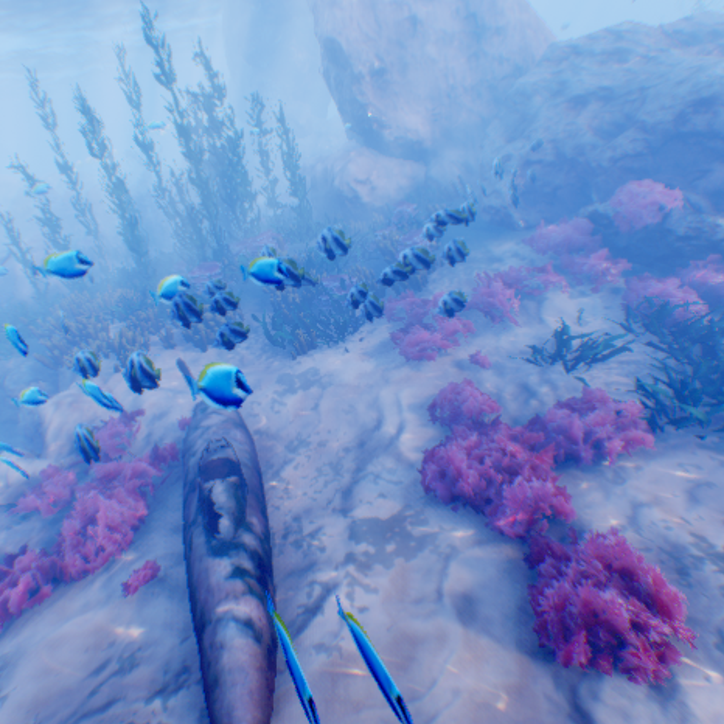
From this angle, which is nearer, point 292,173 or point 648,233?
point 648,233

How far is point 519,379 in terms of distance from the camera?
10035mm

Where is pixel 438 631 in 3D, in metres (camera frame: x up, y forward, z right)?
(-2.52, 5.00, 0.69)

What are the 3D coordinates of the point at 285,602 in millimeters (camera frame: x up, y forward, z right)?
(-2695, 5783, -908)

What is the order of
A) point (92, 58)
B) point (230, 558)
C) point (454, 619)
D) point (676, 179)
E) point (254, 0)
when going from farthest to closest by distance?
point (92, 58) > point (254, 0) > point (676, 179) > point (230, 558) > point (454, 619)

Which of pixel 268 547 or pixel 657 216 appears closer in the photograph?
pixel 268 547

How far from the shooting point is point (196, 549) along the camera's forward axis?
19.9 ft

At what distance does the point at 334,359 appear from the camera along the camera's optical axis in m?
12.0

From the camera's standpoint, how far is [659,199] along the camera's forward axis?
37.5 feet

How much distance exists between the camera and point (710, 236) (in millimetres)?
11021

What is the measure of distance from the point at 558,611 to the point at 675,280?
845 centimetres

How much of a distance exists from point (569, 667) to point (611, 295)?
892cm

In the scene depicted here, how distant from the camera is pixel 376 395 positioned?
1035 centimetres

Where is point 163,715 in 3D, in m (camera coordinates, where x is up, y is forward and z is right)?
(-3.12, 4.49, -1.78)

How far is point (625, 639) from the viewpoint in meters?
4.56

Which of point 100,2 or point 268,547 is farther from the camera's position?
point 100,2

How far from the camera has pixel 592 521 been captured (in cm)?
643

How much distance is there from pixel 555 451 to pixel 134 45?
48879mm

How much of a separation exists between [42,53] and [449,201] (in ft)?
118

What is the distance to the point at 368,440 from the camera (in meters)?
9.14

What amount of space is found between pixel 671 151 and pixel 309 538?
13082 mm

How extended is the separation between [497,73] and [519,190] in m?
6.93

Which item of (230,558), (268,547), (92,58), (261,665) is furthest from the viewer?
(92,58)
